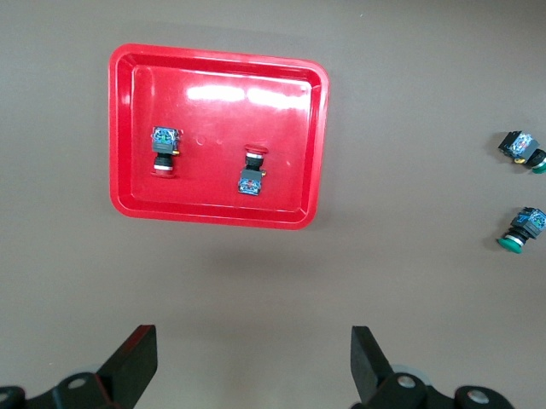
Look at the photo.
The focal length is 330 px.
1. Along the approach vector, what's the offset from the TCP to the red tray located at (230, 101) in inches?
15.1 inches
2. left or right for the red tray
left
